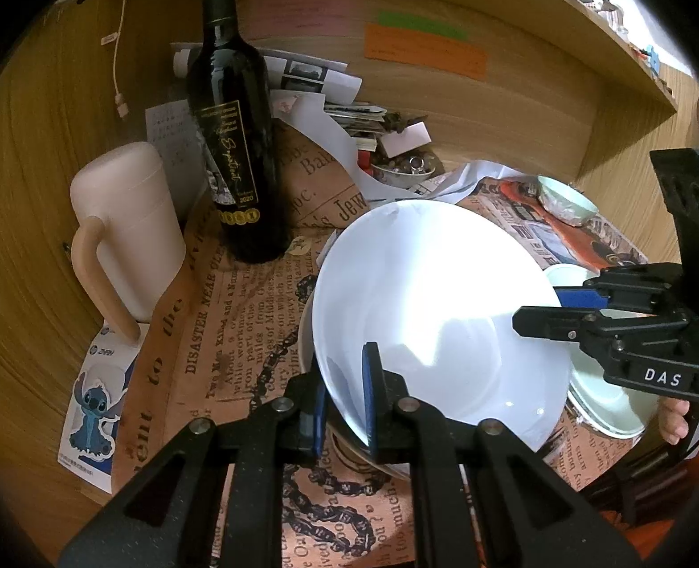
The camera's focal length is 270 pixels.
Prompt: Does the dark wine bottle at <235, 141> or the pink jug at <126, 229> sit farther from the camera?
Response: The dark wine bottle, by depth.

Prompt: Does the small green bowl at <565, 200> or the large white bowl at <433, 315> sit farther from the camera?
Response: The small green bowl, by depth.

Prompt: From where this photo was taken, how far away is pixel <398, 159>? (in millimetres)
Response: Its depth is about 358mm.

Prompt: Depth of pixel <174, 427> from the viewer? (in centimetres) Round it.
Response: Roughly 14cm.

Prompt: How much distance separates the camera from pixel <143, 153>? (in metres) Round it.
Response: Close to 0.13m.

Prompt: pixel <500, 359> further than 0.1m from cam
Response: yep

